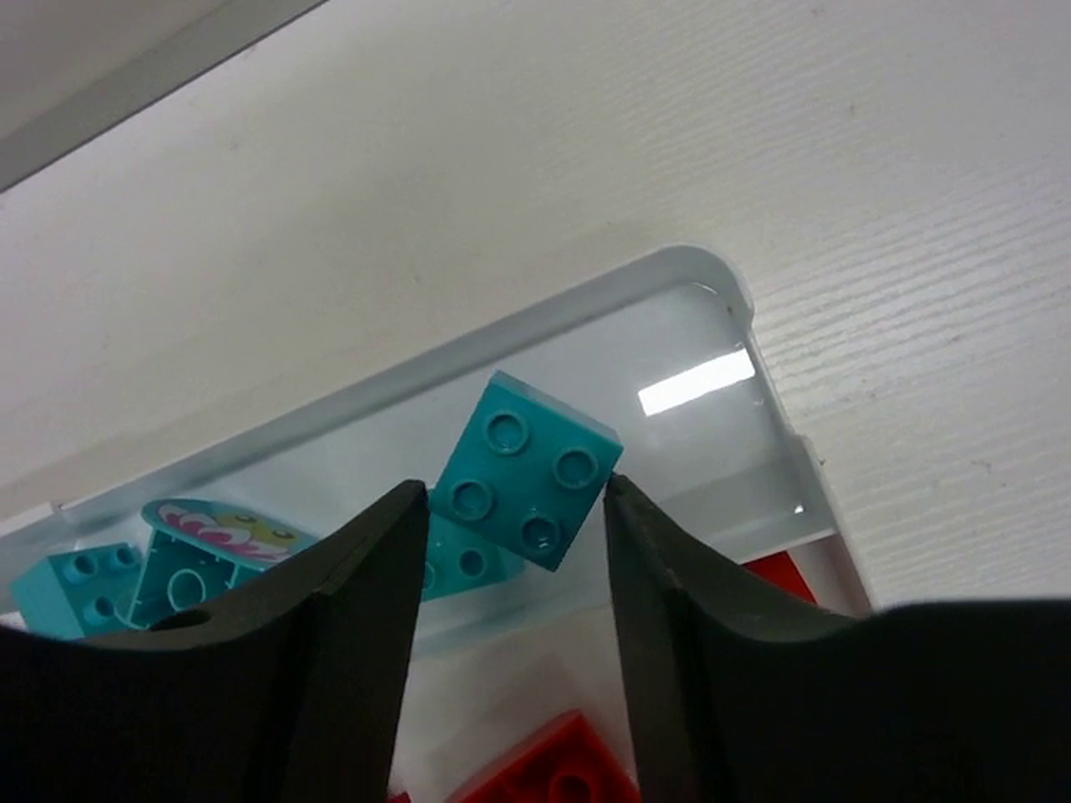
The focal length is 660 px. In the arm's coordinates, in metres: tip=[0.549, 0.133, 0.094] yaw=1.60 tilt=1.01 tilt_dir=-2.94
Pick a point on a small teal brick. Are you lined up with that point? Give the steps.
Small teal brick: at (529, 467)
Where the gripper would land if lowered straight down: (515, 491)
Gap right in the picture ≈ 0.003 m
Gap up in the picture ≈ 0.005 m
Picture right, in the arm's axes = (cos(yaw), sin(yaw)) = (cos(1.60), sin(1.60)) = (-0.029, 1.000)
Picture up, in the arm's axes = (-sin(yaw), cos(yaw)) = (-1.000, -0.029)
Move = gap right × picture right + gap up × picture up = 0.003 × (-0.029, 1.000) + 0.005 × (-1.000, -0.029) = (-0.005, 0.003) m
Target = tip + move = (0.549, 0.133) + (-0.005, 0.003) = (0.544, 0.136) m
Distance to move = √((-0.005)² + 0.003²) = 0.006 m
Lined up (within 0.02 m)? 0.006 < 0.02, so yes
